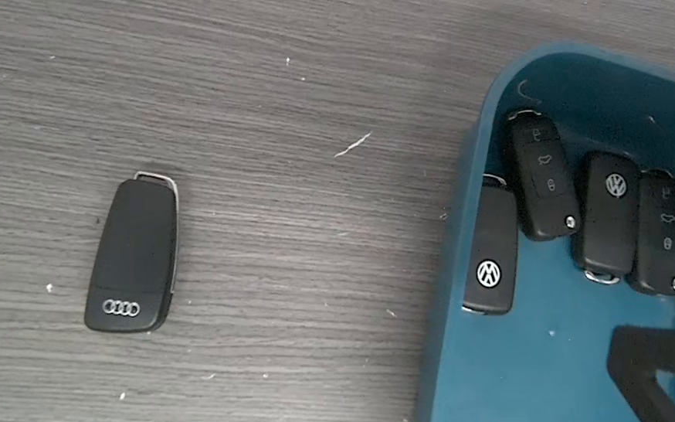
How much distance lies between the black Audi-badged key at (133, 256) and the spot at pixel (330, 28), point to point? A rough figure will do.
Roughly 155 millimetres.
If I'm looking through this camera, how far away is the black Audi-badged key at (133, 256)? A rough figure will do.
Roughly 240 millimetres.
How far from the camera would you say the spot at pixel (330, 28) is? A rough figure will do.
Roughly 292 millimetres.
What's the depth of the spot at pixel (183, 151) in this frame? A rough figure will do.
Roughly 269 millimetres.
